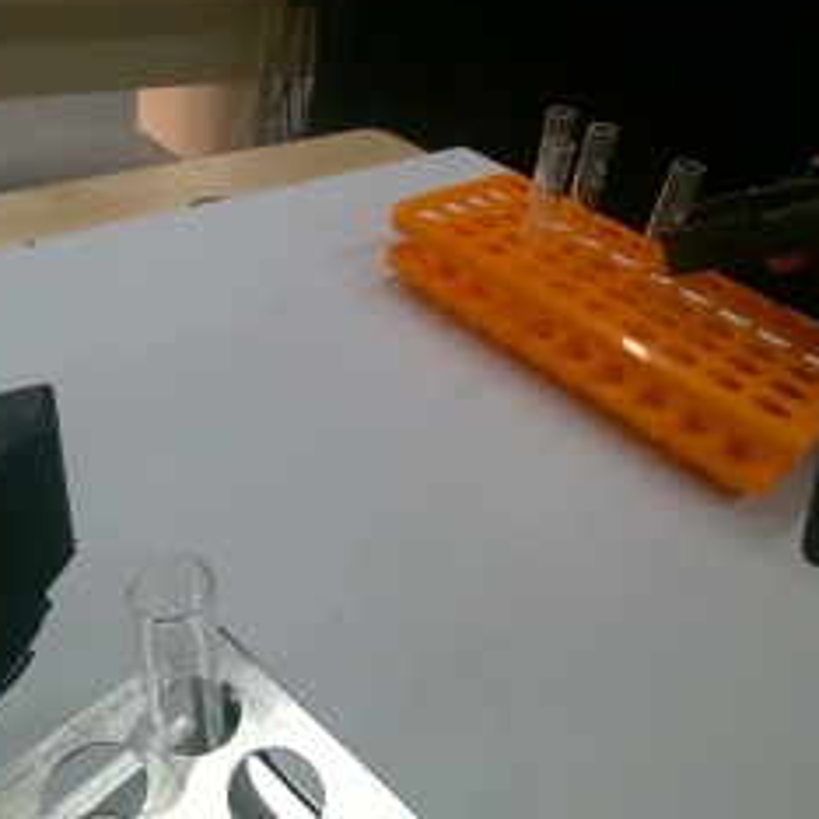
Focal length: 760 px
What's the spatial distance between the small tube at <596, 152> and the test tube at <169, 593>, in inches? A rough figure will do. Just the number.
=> 13
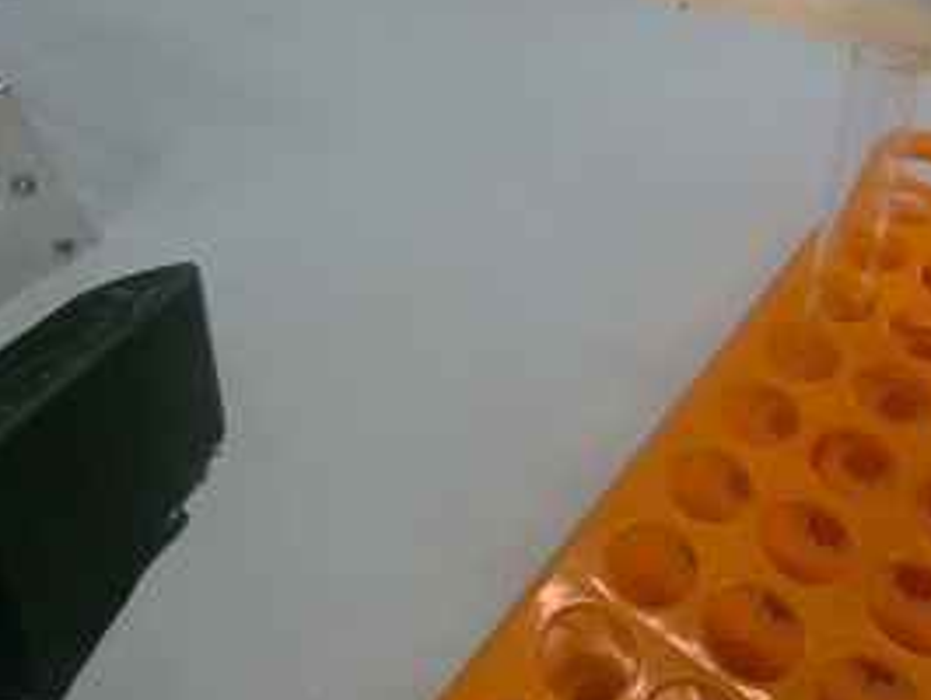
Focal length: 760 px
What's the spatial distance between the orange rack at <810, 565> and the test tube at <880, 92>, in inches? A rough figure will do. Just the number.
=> 4
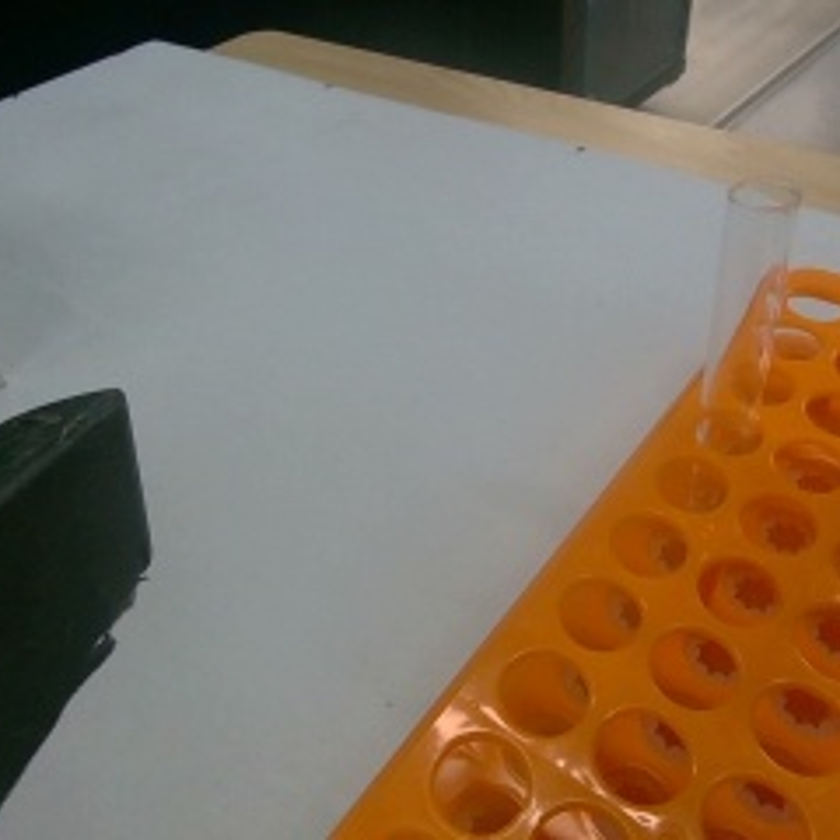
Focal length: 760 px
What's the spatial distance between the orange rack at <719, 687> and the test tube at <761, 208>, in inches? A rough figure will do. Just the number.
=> 4
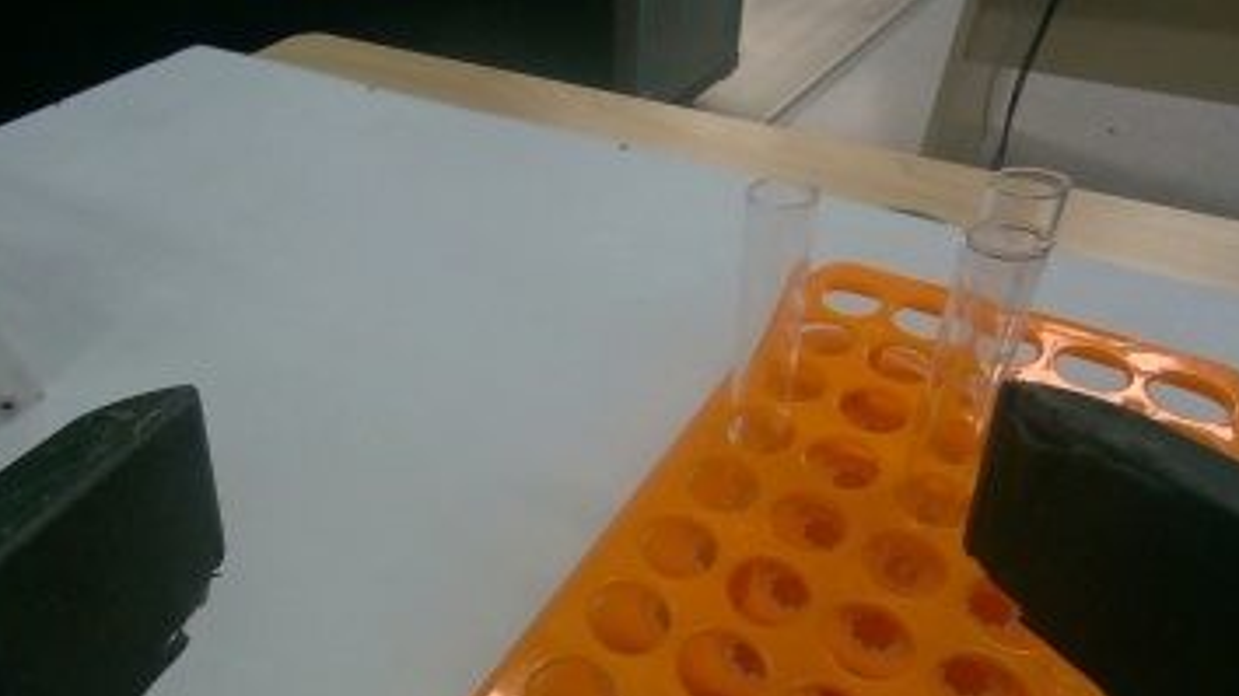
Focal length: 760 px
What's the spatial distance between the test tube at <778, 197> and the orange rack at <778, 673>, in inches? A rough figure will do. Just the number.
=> 4
